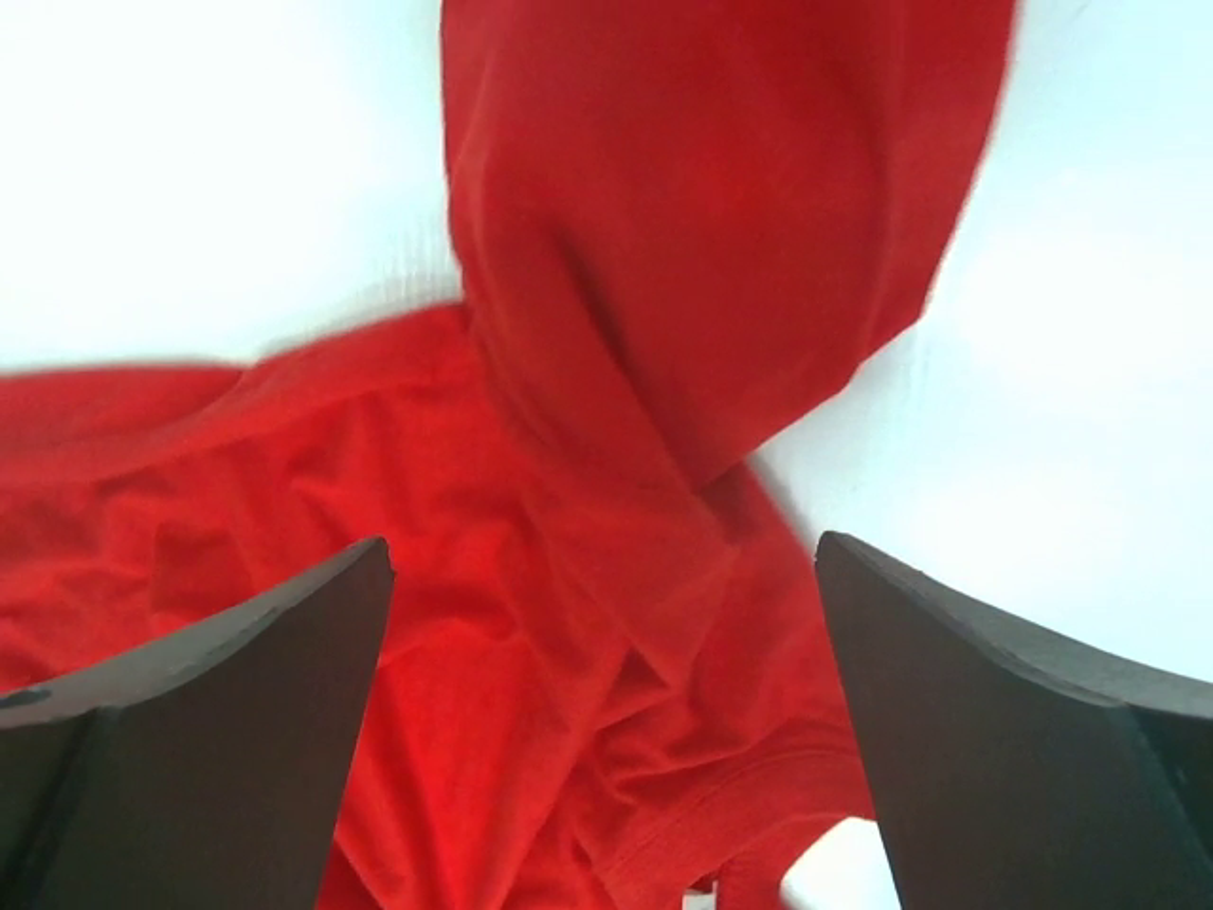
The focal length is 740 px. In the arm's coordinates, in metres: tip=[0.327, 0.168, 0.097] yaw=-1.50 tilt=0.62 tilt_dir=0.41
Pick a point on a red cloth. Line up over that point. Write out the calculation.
Red cloth: at (709, 190)
Going straight down, the gripper lands at: (646, 480)
Gap right in the image ≈ 0.012 m
Gap up in the image ≈ 0.072 m
Image right, in the arm's axes = (cos(yaw), sin(yaw)) = (cos(-1.50), sin(-1.50)) = (0.071, -0.997)
Image up, in the arm's axes = (-sin(yaw), cos(yaw)) = (0.997, 0.071)
Move = gap right * image right + gap up * image up = 0.012 * (0.071, -0.997) + 0.072 * (0.997, 0.071) = (0.073, -0.007) m
New position = tip + move = (0.327, 0.168) + (0.073, -0.007) = (0.400, 0.161) m
Distance to move = sqrt(0.073^2 + (-0.007)^2) = 0.073 m
Lined up to begin with (within 0.02 m)? 0.073 >= 0.02, so no
